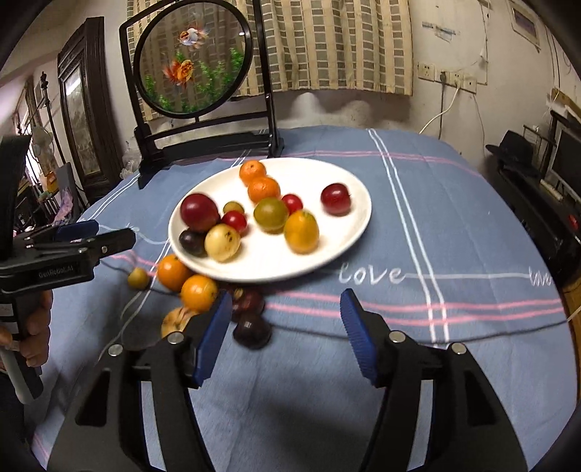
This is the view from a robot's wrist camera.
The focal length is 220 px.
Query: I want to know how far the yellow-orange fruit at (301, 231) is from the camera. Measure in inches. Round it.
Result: 9 in, roughly.
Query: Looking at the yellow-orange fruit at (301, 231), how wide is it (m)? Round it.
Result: Close to 0.04 m.
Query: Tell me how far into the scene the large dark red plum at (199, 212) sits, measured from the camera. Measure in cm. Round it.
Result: Approximately 21 cm.
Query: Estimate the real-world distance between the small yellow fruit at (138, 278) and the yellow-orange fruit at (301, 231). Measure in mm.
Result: Around 195 mm, point to point.
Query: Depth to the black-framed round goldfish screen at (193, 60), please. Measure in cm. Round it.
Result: I'd say 32 cm.
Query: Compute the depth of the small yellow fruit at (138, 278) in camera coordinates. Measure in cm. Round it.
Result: About 21 cm from the camera.
